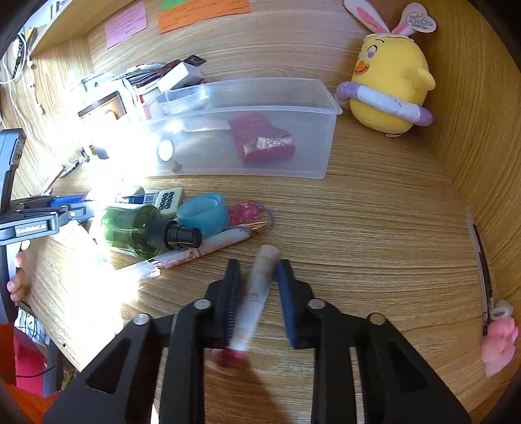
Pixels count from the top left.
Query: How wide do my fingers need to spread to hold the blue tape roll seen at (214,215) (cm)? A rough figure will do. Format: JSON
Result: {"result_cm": 3}
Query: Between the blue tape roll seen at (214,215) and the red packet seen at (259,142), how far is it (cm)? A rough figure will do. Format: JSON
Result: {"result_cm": 8}
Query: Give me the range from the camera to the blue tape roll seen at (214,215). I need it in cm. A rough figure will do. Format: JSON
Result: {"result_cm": 14}
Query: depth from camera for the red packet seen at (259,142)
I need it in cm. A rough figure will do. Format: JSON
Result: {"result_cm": 17}
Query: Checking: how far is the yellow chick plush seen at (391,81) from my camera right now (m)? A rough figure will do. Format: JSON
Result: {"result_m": 0.17}
